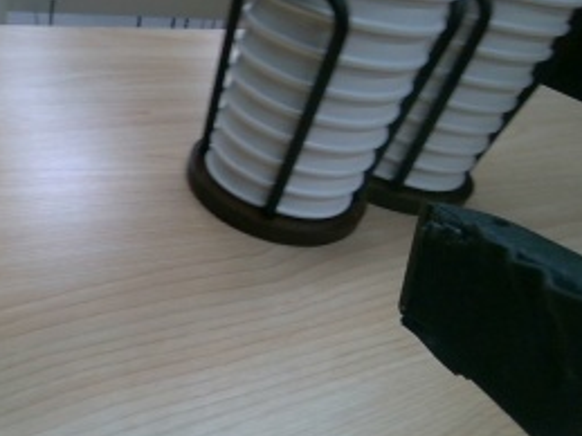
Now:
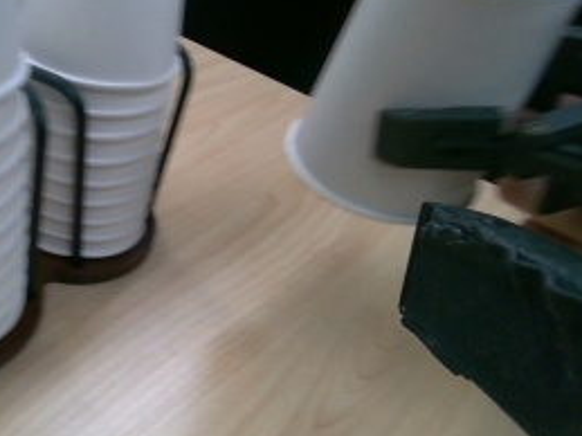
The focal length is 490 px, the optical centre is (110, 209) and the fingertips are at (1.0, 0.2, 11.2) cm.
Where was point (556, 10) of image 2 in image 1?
out of view
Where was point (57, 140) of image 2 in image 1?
[447, 54]
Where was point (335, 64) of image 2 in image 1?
out of view
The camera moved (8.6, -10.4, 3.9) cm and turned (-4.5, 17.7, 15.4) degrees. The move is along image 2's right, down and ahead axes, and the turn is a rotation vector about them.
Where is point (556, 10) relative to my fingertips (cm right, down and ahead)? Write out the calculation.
In image 1: out of view, so can't triangulate
Depth: about 16.2 cm
Right of the camera: about 14.9 cm
Down from the camera: about -6.7 cm
Offset = (right, down, depth) - fingertips = (14.9, -6.7, 16.2) - (1.0, 0.2, 11.2) = (13.9, -6.9, 5.0) cm
Between the fingers? no
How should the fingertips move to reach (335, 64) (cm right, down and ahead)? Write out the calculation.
In image 1: out of view, so can't triangulate
Depth: about 21.3 cm
Right of the camera: about 9.9 cm
Down from the camera: about -6.4 cm
Offset = (right, down, depth) - fingertips = (9.9, -6.4, 21.3) - (1.0, 0.2, 11.2) = (8.9, -6.6, 10.1) cm
Between the fingers? no
